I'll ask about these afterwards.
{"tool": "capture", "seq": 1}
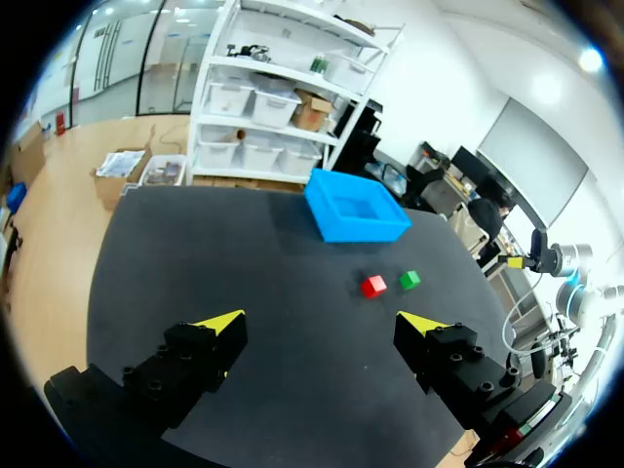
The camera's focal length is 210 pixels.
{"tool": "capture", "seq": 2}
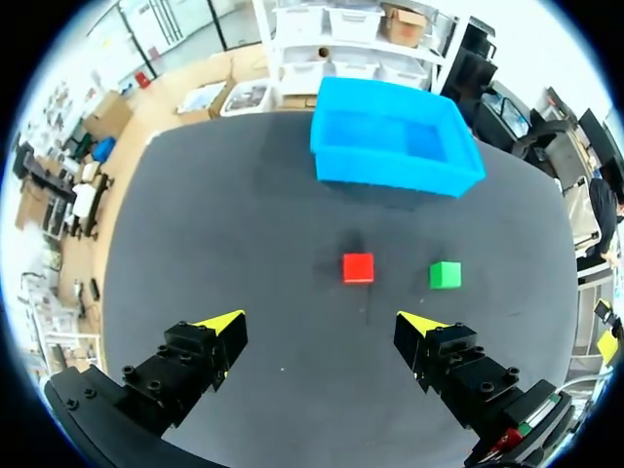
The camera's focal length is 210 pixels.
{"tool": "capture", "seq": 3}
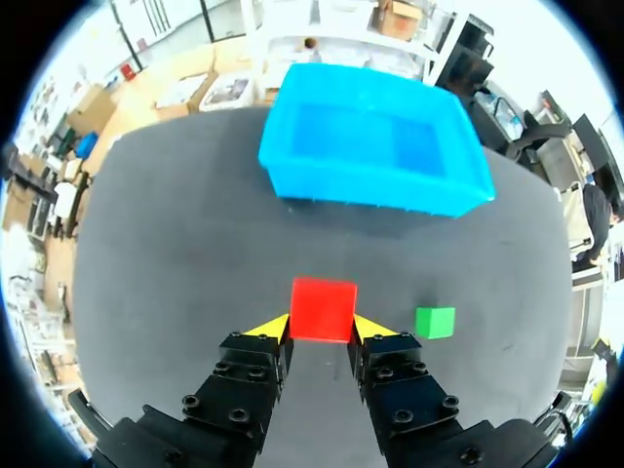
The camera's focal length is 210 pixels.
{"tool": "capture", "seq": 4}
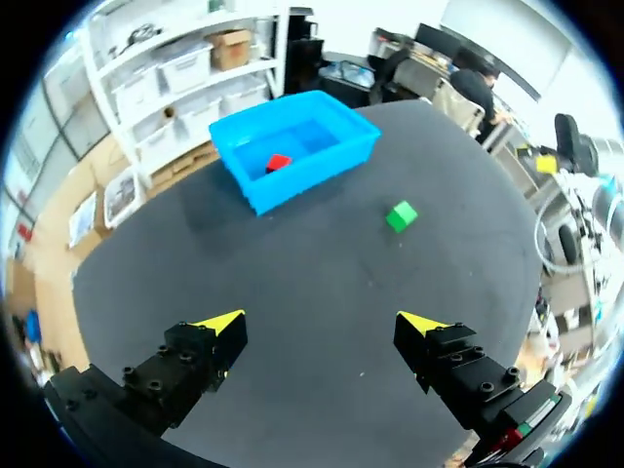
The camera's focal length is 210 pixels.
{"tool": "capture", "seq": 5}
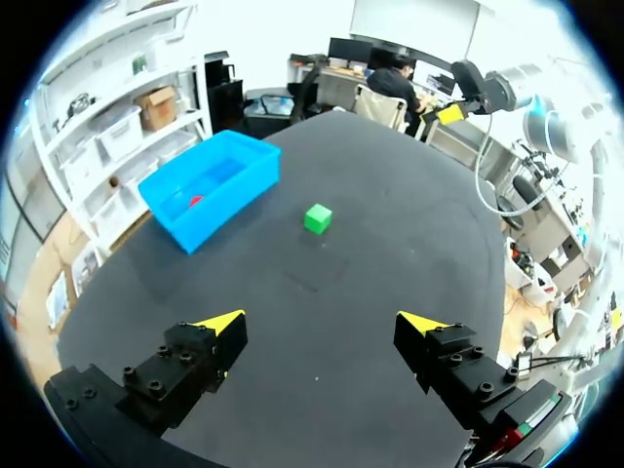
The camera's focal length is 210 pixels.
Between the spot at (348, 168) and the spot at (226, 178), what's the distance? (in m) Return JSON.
{"value_m": 0.27}
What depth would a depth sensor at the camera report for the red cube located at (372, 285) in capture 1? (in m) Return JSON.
{"value_m": 0.35}
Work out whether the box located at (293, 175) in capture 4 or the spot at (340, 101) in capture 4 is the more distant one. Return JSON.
{"value": "spot at (340, 101) in capture 4"}
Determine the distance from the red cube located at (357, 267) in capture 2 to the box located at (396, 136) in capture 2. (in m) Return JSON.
{"value_m": 0.23}
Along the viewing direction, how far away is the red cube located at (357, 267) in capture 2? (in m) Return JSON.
{"value_m": 0.21}
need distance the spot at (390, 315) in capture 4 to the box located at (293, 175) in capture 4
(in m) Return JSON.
{"value_m": 0.22}
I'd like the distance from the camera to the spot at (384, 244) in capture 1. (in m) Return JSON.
{"value_m": 0.50}
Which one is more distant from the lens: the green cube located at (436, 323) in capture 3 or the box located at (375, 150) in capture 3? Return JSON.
{"value": "box"}
